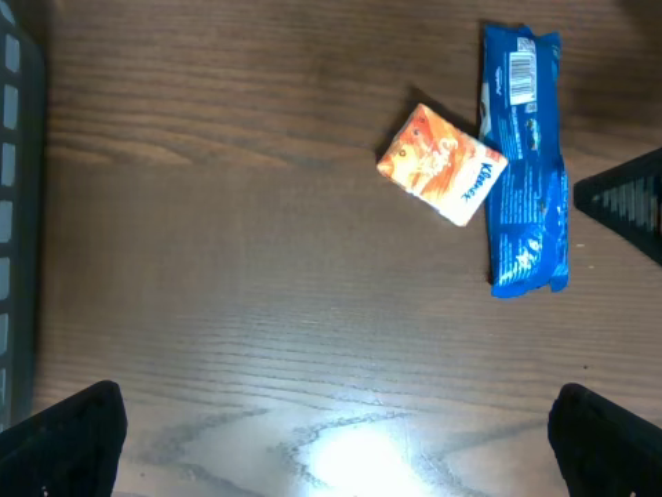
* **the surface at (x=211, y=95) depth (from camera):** 0.33 metres
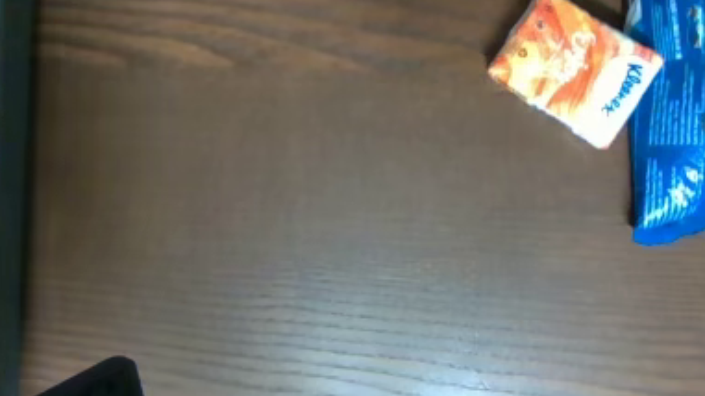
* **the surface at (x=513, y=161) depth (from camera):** 0.32 metres
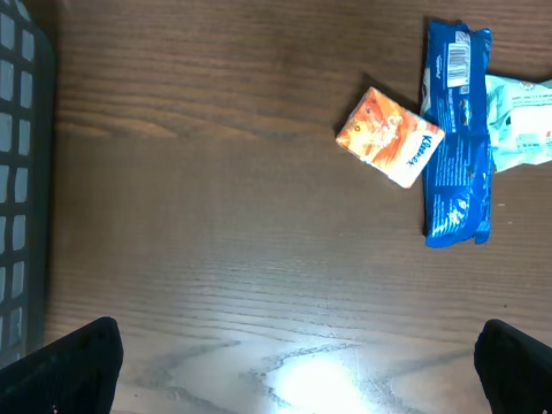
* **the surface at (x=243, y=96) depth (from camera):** 0.33 metres
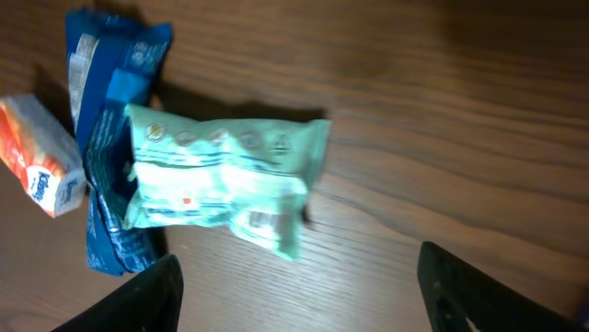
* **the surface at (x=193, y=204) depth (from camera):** 0.17 metres
